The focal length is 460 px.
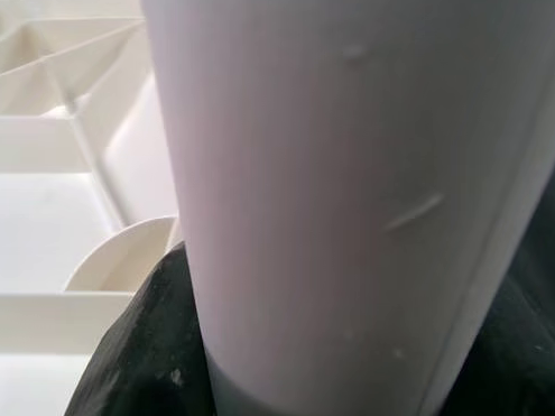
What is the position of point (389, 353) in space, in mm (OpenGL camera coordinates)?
(13, -16, -52)

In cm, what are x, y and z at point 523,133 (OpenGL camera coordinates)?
(2.6, 0.8, -4.8)

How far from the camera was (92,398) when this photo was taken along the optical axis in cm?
5.5

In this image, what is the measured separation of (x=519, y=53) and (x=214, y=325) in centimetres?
4.5

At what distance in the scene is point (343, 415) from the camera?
0.184 feet

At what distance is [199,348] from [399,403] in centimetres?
2.6

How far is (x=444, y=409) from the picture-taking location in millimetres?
64

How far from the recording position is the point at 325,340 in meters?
0.05

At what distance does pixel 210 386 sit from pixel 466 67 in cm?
5.2

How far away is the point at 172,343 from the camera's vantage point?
58 mm

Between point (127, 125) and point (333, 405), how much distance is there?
0.780ft

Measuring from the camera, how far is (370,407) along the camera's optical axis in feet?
0.18

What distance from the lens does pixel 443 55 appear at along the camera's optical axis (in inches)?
1.63

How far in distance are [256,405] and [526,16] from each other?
0.173 ft

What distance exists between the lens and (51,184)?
0.22 meters

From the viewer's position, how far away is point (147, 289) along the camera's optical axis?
0.214 feet

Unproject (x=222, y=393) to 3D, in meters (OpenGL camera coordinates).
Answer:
(-0.007, -0.025, -0.062)

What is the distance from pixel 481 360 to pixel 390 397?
1.3cm
